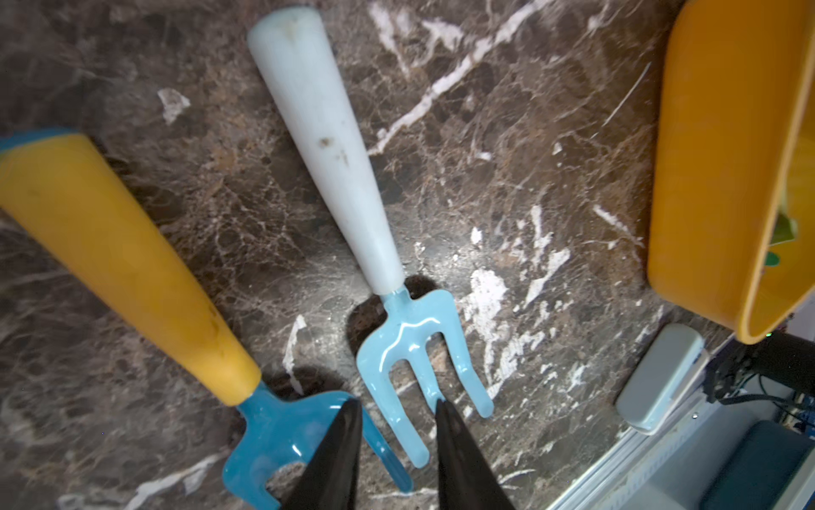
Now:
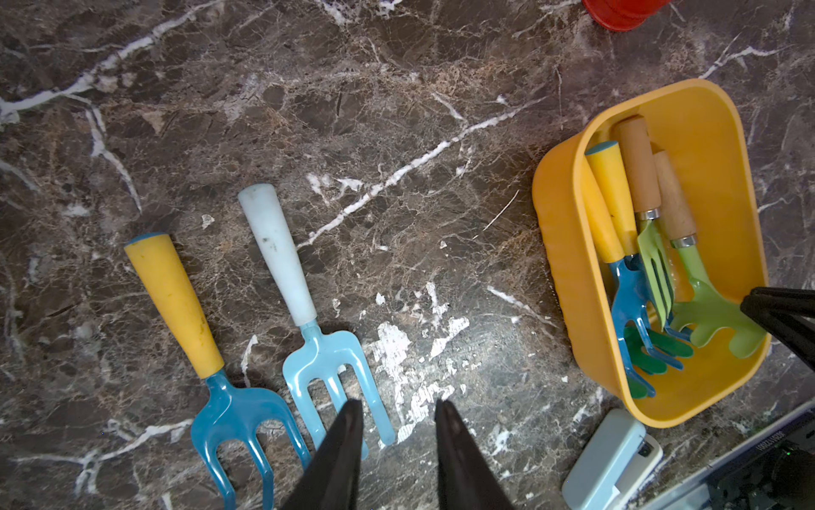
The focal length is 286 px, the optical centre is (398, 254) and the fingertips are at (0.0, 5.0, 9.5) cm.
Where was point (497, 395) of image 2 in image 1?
[581, 332]
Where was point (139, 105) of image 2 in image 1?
out of view
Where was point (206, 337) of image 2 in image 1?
[226, 339]
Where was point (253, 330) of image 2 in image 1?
[297, 309]
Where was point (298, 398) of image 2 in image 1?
[375, 389]
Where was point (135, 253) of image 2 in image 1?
[9, 186]
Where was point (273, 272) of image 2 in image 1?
[337, 208]
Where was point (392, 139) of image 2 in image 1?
out of view
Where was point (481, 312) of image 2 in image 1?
[582, 239]
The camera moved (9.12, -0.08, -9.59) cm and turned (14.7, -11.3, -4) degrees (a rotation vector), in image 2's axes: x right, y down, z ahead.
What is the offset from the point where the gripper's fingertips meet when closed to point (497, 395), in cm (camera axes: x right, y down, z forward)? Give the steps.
In image 1: (581, 332)
Lens distortion: small
With the camera's turn undone = (581, 332) rotated by (-14.7, 11.3, 4) degrees = (697, 463)
Parallax in x = 697 - 497 = 200 px
Pixels from centre = 697 - 398 = 299 px
Depth = (focal length * move right - pixels from centre * move ahead) / parallax = (286 * 9.12 - 299 * (-9.59)) / 200 = (2608.32 - (-2867.41)) / 200 = 5475.73 / 200 = 27.4 cm
Right of the camera ~ 9.5 cm
Down from the camera ~ 12.7 cm
Offset = (right, down, depth) - fingertips = (9.5, 12.7, 27.4) - (0.0, 5.0, 9.5) = (9.5, 7.7, 17.9) cm
Between the fingers? no
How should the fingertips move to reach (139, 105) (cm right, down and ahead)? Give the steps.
In image 1: out of view, so can't triangulate
Estimated depth ~ 20.4 cm
Right of the camera ~ -18.5 cm
Down from the camera ~ -9.9 cm
Offset = (right, down, depth) - fingertips = (-18.5, -9.9, 20.4) - (0.0, 5.0, 9.5) = (-18.5, -14.9, 10.9) cm
Between the fingers? no
